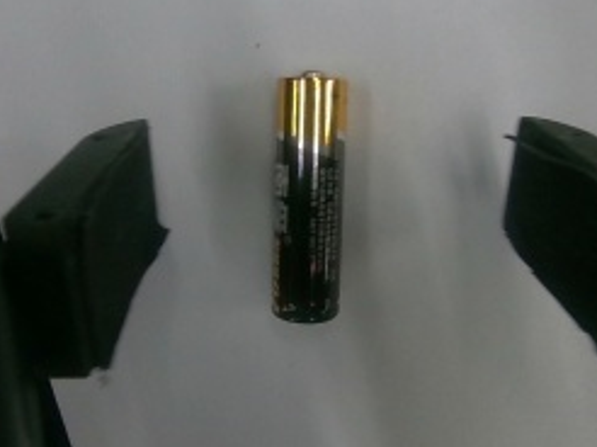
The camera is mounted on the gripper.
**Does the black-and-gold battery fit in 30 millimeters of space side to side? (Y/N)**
Y

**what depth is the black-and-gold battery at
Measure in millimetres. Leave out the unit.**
101

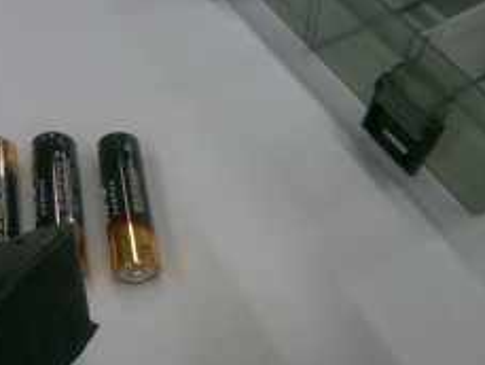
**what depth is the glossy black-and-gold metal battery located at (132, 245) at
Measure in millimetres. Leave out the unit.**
136

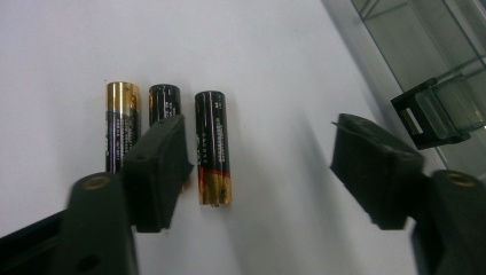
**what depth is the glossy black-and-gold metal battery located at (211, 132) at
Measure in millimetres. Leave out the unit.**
108

